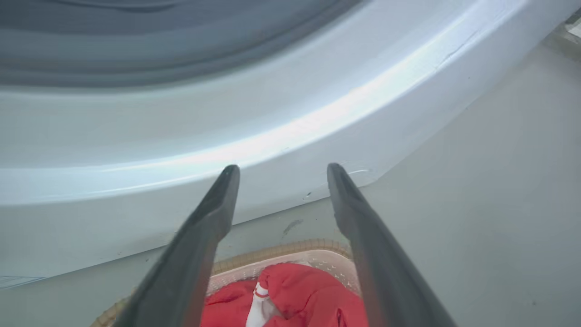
- Let me know the depth of the point at 411,118. Use mm.
- 225 mm
- Which lies at the greater depth: the point at 160,273 or the point at 60,232?
- the point at 60,232
- Depth reading at the point at 90,279 (mm)?
- 330 mm
- How much distance separates the camera from the point at 126,187 (mm)?
- 173 mm
- Out of the point at 194,233 and the point at 476,258, which one is the farther away?
- the point at 476,258
